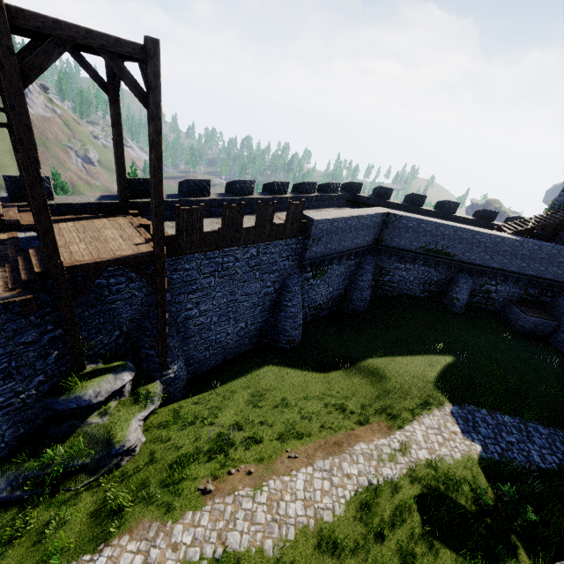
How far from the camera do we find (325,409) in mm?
14547

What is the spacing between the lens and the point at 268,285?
55.9 ft

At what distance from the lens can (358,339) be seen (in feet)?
67.5

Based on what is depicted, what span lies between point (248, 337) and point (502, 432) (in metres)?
14.3

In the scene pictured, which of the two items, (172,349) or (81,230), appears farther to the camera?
(172,349)

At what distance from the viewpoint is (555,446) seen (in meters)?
13.7

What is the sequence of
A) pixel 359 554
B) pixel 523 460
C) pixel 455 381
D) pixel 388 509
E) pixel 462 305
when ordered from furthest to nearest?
pixel 462 305 → pixel 455 381 → pixel 523 460 → pixel 388 509 → pixel 359 554

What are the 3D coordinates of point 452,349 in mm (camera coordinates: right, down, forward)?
(11763, 4651, 19453)

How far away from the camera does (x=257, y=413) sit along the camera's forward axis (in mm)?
13852

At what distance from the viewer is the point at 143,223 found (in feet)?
38.0

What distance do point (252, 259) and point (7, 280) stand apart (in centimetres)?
943

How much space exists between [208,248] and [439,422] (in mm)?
13889

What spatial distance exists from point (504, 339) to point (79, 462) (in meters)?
26.9

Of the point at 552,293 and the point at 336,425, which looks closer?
the point at 336,425

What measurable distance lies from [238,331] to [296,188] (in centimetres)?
1126

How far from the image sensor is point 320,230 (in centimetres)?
1686

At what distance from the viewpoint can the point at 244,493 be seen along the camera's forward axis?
9.70 meters

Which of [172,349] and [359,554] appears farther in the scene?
[172,349]

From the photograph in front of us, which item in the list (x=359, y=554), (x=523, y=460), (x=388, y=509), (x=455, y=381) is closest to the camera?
(x=359, y=554)

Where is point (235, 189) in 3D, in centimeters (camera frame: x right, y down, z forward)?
(-274, -545, 1669)

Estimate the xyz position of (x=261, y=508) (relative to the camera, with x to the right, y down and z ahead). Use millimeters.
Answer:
(-691, 7540, 9406)

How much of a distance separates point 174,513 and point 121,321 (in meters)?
7.17

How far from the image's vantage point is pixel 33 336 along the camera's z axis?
8945 mm
